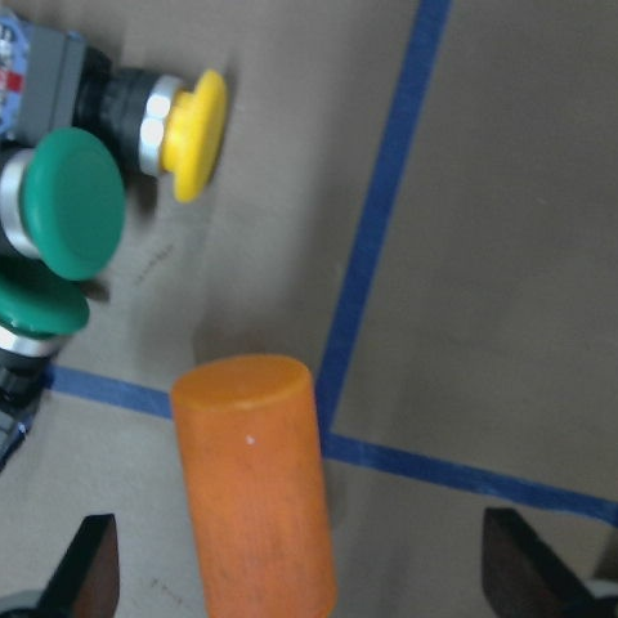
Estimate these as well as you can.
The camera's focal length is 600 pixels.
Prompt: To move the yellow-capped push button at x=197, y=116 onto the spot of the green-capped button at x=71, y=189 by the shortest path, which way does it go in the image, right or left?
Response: left

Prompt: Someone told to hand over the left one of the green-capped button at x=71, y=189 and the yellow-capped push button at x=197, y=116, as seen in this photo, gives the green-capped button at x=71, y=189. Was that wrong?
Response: no

